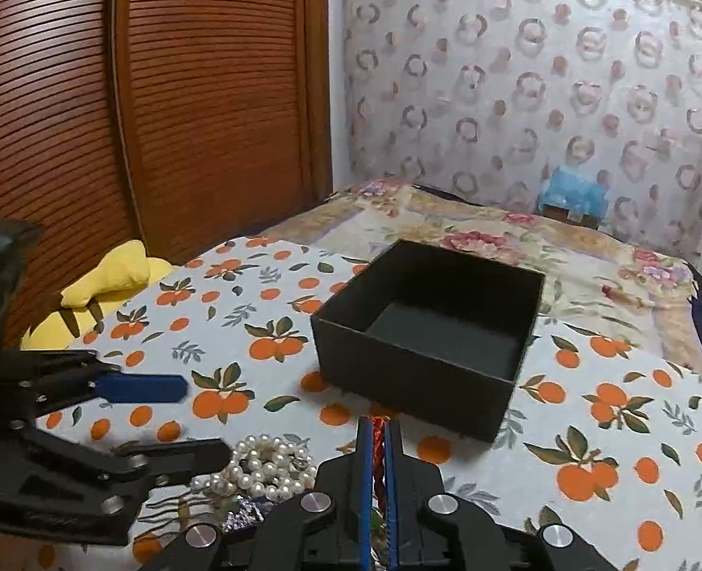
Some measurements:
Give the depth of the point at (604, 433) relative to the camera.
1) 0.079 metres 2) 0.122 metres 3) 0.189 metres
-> 3)
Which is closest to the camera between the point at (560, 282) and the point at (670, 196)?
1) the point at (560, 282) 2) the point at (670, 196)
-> 1)
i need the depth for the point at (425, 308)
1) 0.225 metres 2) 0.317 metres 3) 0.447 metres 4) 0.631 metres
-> 2)
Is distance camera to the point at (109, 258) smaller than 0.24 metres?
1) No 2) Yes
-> 1)
